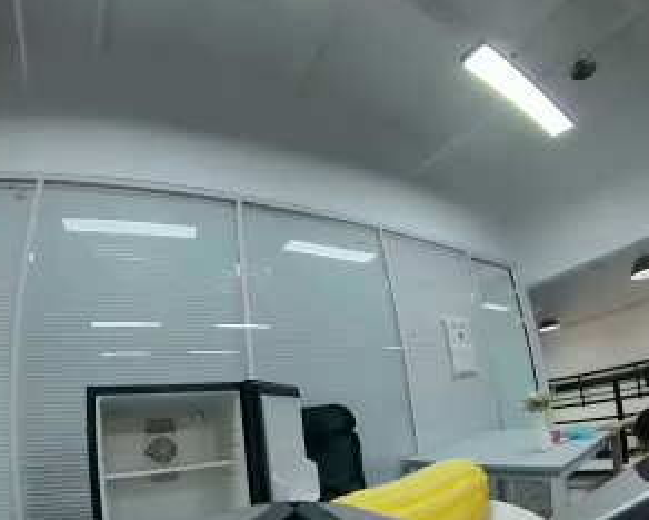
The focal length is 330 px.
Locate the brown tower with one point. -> not in view
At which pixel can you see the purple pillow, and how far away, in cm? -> no purple pillow in this image
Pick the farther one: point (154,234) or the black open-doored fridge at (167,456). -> point (154,234)
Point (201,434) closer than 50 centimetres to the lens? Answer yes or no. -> no
